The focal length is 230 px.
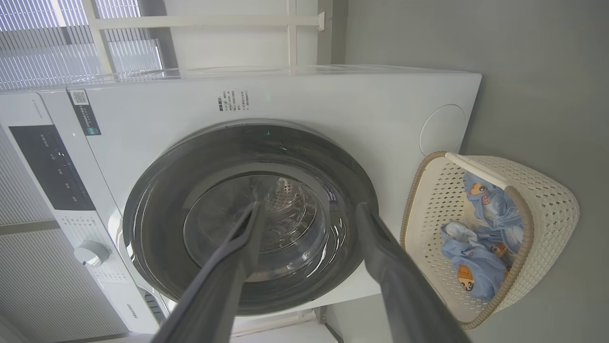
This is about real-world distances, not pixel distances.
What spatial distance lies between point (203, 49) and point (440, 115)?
1.14m

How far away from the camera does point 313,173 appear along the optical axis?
1.356 feet

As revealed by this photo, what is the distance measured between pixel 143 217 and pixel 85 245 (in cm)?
16.7

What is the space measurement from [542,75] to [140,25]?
134.1cm

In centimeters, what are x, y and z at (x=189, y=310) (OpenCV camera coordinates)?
(-3.0, 3.2, 6.1)

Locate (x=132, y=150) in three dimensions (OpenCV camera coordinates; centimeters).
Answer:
(-26.6, -6.2, 36.3)

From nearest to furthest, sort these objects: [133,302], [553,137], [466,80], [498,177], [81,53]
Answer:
[498,177], [553,137], [466,80], [133,302], [81,53]

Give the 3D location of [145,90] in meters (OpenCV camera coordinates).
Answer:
(-0.222, -0.141, 0.329)

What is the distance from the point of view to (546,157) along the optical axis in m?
0.36

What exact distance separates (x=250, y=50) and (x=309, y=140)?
41.03 inches

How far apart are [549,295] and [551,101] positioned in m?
0.32

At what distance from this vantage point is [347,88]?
0.38 meters

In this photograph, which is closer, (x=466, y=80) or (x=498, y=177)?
(x=498, y=177)

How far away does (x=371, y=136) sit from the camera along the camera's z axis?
433mm

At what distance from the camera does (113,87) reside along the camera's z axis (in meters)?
0.32

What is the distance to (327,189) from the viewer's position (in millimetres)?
443

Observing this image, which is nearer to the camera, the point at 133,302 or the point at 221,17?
the point at 133,302

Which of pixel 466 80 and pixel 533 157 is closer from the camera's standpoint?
pixel 533 157

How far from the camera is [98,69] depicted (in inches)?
40.53

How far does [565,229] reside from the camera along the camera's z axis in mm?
303

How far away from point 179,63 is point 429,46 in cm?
110.0

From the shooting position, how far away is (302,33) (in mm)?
1154

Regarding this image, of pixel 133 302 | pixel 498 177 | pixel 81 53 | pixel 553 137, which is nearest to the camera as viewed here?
pixel 498 177
